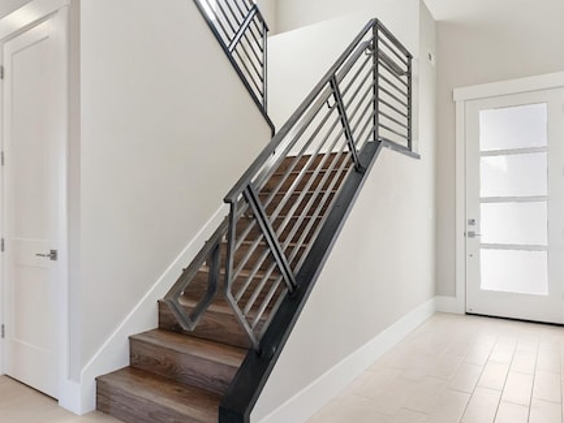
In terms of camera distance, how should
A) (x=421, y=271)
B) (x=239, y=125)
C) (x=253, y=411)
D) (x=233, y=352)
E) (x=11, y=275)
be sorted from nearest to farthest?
(x=253, y=411) < (x=233, y=352) < (x=11, y=275) < (x=239, y=125) < (x=421, y=271)

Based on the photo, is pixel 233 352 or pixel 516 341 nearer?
pixel 233 352

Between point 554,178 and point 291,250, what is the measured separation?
3.17 meters

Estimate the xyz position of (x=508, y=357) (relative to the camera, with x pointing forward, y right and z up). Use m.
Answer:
(3.52, 1.74, -1.14)

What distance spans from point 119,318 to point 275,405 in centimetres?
111

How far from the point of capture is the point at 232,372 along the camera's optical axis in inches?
85.1

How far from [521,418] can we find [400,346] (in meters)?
1.25

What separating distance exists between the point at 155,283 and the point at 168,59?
1.55 meters

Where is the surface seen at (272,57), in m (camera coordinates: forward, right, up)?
(5.34, -0.14, 1.93)

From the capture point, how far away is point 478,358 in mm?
3456

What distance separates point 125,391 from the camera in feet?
7.31

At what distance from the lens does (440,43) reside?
16.7 ft

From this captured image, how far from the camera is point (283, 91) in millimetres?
5217

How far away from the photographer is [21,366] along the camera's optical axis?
2709 mm

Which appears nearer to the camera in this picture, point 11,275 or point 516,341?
point 11,275

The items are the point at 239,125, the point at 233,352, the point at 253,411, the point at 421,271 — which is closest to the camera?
the point at 253,411

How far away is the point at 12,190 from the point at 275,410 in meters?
2.26

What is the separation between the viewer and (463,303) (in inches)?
194

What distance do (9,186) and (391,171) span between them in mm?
2950

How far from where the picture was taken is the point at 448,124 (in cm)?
506

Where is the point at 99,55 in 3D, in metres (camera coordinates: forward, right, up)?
(2.42, -1.09, 0.93)

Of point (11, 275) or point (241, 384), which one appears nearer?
point (241, 384)

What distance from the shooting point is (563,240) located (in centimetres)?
451
